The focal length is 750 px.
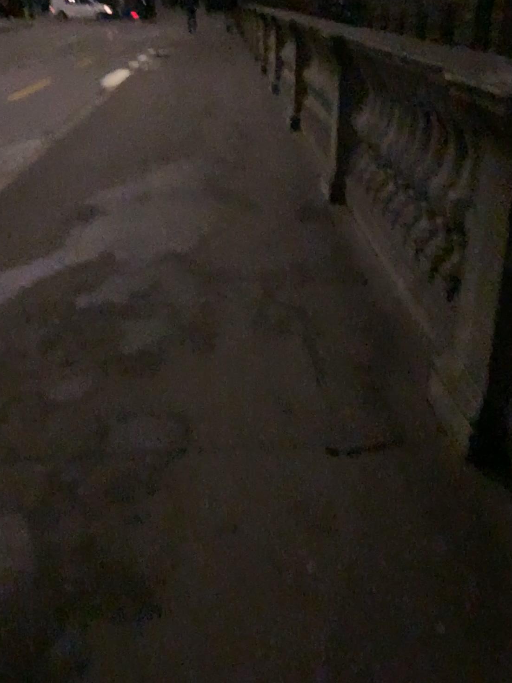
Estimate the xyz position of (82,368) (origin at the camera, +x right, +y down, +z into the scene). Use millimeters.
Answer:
(-672, 105, 2881)

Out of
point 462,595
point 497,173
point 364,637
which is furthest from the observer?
point 497,173

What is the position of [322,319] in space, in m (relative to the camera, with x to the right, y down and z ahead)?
(0.29, -0.09, 3.26)

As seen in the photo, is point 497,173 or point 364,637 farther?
point 497,173

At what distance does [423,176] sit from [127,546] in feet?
7.11

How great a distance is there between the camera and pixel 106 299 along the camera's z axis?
3.54 m

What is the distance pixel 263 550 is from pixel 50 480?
2.32ft

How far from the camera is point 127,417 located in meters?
2.53

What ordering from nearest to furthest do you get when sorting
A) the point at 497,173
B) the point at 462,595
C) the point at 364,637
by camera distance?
the point at 364,637, the point at 462,595, the point at 497,173

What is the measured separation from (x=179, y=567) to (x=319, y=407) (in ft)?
2.94

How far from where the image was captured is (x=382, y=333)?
3.09 metres

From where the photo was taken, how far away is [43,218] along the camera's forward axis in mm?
4838

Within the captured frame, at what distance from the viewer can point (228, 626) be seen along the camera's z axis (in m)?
1.68

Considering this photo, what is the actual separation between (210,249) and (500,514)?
255 cm

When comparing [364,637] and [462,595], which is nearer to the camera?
[364,637]

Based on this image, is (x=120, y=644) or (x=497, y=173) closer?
(x=120, y=644)

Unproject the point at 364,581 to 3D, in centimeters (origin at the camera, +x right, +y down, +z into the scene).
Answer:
(26, 58, 179)

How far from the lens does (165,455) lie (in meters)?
2.32

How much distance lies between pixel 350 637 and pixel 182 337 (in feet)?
5.61

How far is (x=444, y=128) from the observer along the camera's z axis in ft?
9.71

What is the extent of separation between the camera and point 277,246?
4199 millimetres

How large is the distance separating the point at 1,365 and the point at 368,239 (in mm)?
2049

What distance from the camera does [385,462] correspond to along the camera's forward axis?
2248 mm
